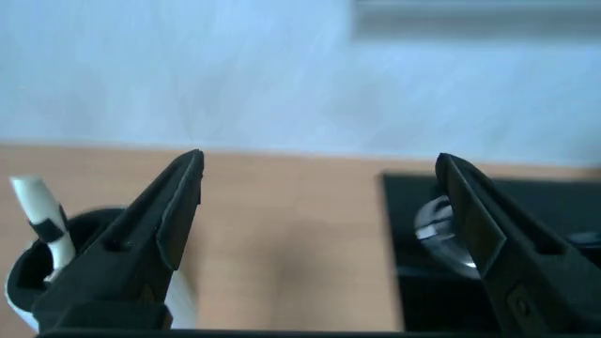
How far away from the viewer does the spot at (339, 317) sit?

~20.2 inches.

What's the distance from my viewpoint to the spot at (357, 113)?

~31.4 inches.

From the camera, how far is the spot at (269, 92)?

~30.8 inches.

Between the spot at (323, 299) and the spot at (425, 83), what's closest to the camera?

The spot at (323, 299).

